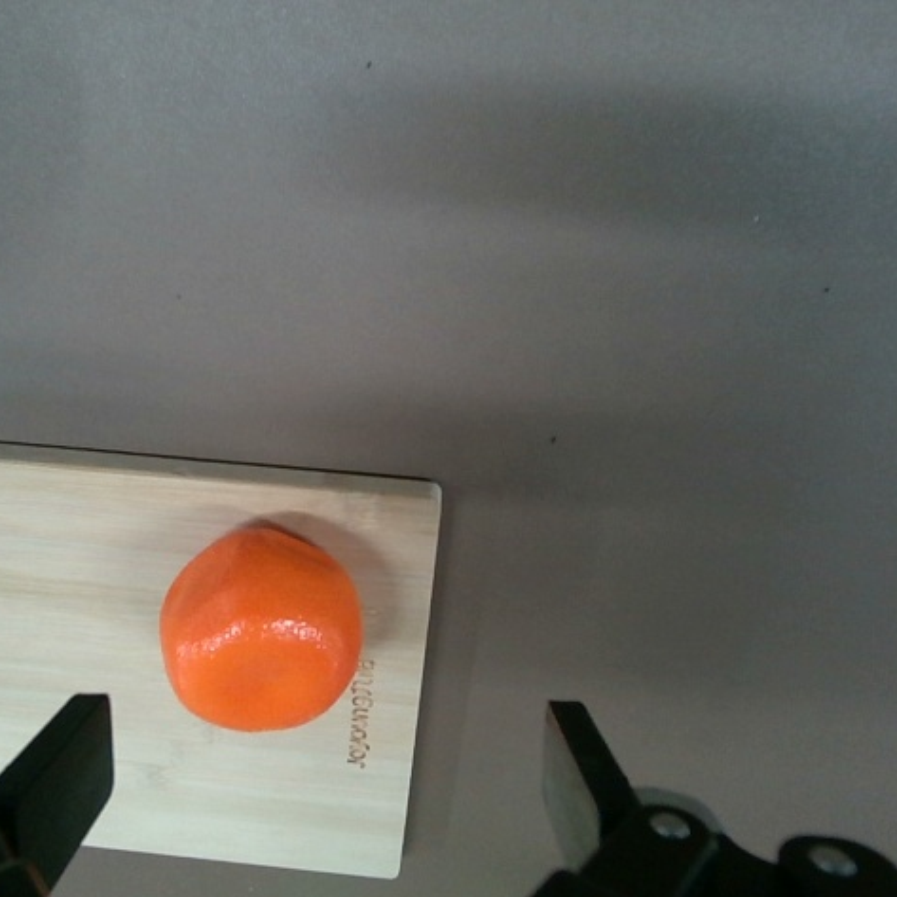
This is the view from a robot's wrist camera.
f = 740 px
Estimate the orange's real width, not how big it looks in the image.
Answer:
approximately 0.07 meters
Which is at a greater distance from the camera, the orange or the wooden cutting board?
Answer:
the wooden cutting board
